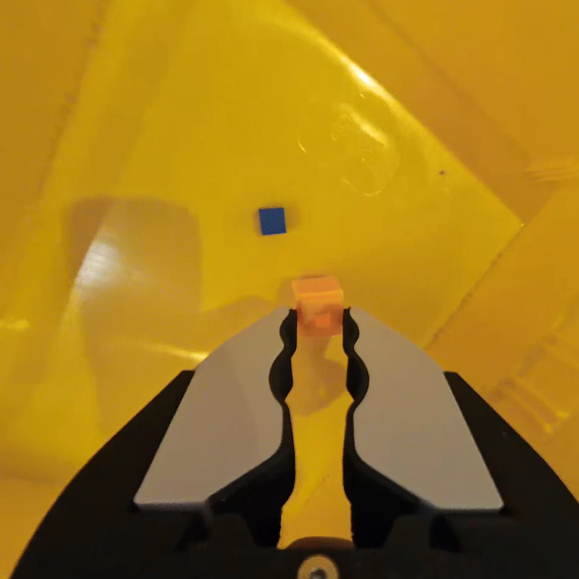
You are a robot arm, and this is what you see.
Query: Say the depth of the yellow bin at (132, 104). Give it in cm.
Result: 14.3
Query: Work out how far the small orange cube at (318, 311) is from the camera's viewpoint. Give it in cm.
Result: 13.8
Query: I want to know how far the spot at (300, 263) is from the camera. Give it in cm.
Result: 16.4
Query: does the spot at (261, 176) exceed 24 cm in distance from the camera
True or false?
Result: false
